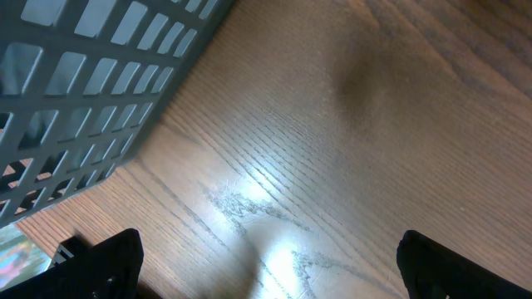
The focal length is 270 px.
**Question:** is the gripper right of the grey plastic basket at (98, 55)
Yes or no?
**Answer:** Yes.

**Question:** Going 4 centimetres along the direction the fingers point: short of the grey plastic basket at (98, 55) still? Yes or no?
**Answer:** Yes.

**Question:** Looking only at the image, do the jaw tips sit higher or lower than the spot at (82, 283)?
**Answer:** Higher.

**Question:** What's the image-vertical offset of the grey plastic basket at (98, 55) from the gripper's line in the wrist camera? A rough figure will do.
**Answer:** 5 centimetres up.

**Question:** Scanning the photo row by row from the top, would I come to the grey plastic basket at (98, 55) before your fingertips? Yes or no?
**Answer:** Yes.

